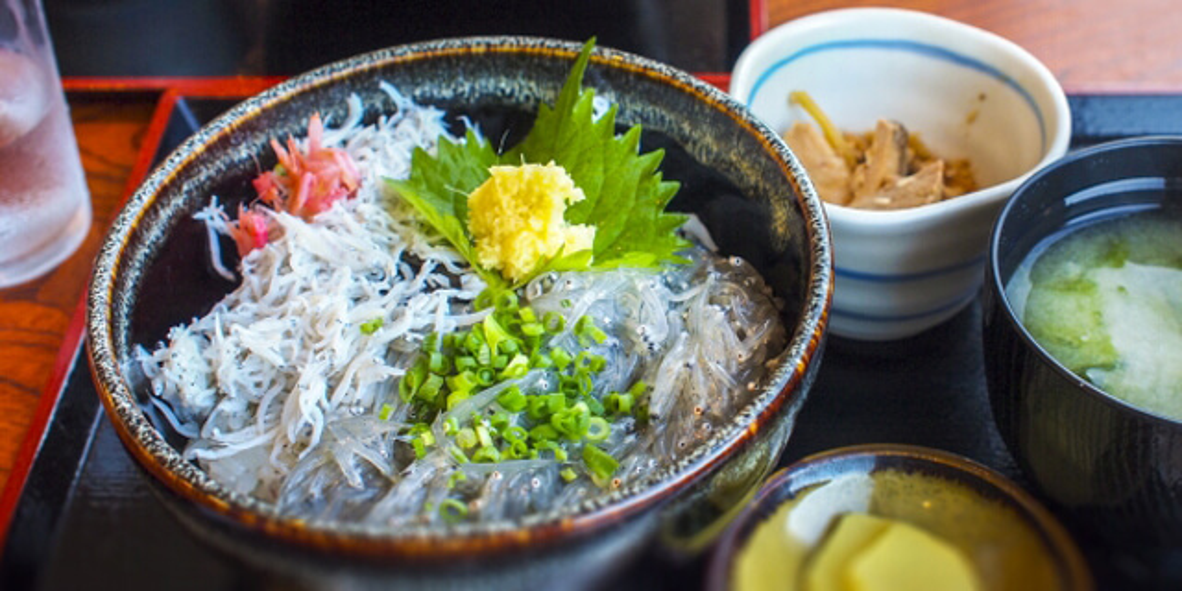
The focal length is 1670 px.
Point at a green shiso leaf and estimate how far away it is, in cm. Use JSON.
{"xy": [588, 165], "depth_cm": 40.8}
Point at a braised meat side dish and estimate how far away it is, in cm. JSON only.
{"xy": [874, 163], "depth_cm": 45.8}
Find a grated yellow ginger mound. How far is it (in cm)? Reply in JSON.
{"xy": [525, 218], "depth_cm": 38.4}
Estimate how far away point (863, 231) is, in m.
0.408
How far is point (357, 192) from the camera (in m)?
0.410
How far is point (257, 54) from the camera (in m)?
0.505
